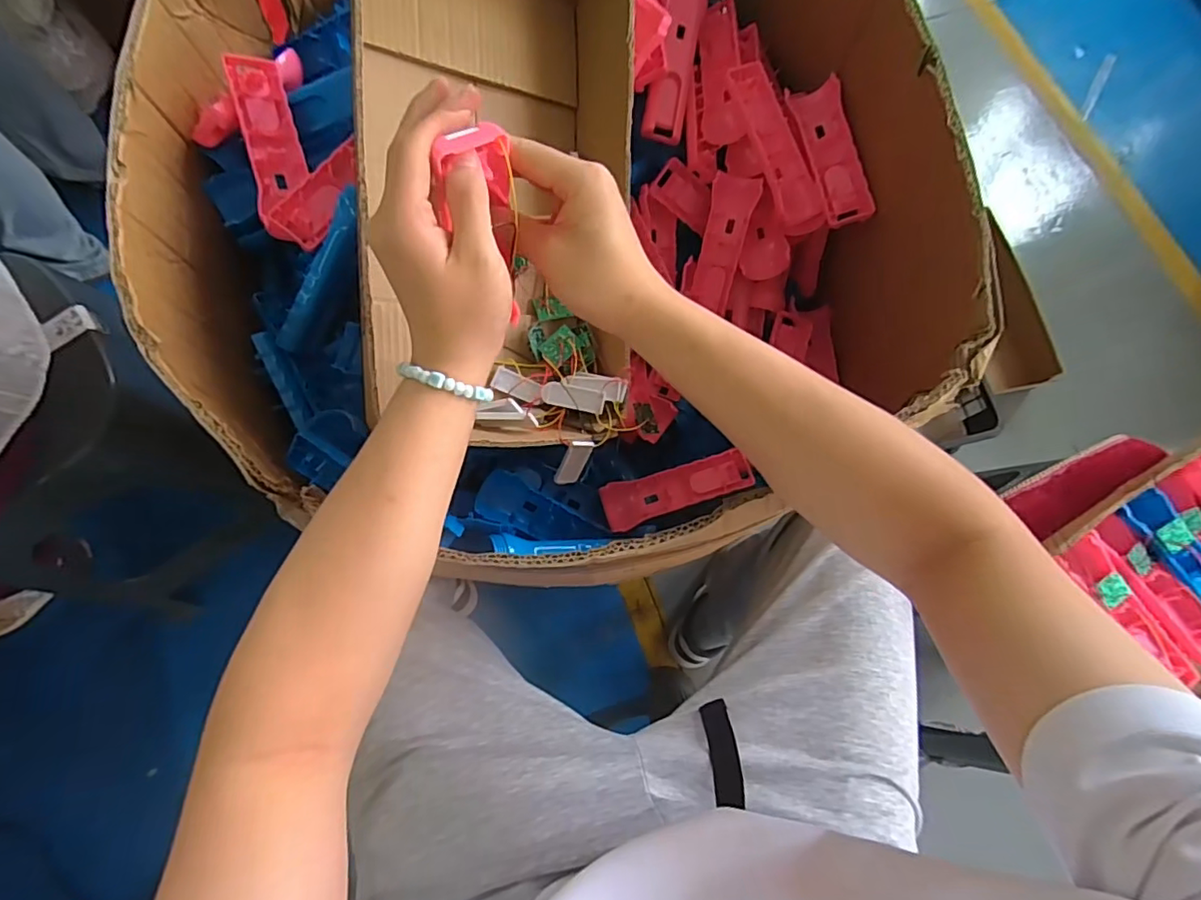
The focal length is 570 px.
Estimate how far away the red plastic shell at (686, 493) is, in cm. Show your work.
Endpoints: (604, 512), (750, 464)
Real size: about 16.4 cm
Size in pixels = sqrt((750 - 604)^2 + (512 - 464)^2) = 154 px
Distance from the camera = focal length * real size / size in pixels = 570 * 16.4 / 154 = 60.7 cm
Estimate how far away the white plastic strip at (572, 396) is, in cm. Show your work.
Endpoints: (541, 391), (604, 404)
Real size: about 5.7 cm
Size in pixels = sqrt((604 - 541)^2 + (404 - 391)^2) = 64 px
Distance from the camera = focal length * real size / size in pixels = 570 * 5.7 / 64 = 50.8 cm
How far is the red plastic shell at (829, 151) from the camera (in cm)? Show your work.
Endpoints: (811, 91), (855, 222)
Real size: about 14.0 cm
Size in pixels = sqrt((855 - 811)^2 + (222 - 91)^2) = 138 px
Distance from the camera = focal length * real size / size in pixels = 570 * 14.0 / 138 = 57.8 cm
